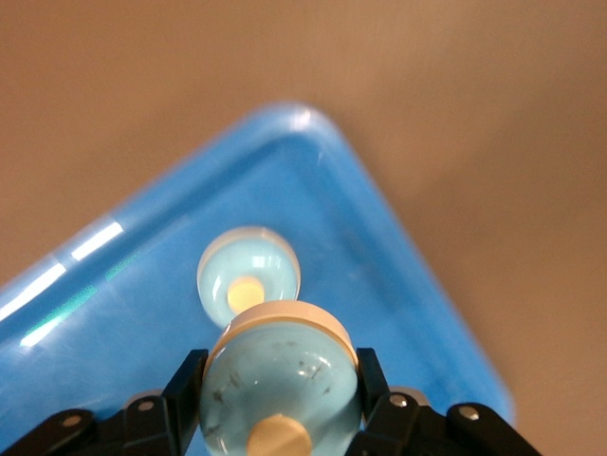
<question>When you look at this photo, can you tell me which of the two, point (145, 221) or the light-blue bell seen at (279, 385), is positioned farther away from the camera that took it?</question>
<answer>point (145, 221)</answer>
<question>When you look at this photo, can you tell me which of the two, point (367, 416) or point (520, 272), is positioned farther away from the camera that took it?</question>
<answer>point (520, 272)</answer>
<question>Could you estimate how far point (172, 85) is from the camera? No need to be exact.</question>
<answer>roughly 23 centimetres</answer>
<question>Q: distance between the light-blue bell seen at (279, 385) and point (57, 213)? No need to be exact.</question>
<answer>roughly 19 centimetres</answer>
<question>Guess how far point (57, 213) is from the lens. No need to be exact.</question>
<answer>roughly 23 centimetres</answer>
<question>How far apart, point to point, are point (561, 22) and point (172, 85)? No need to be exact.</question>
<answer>roughly 25 centimetres</answer>
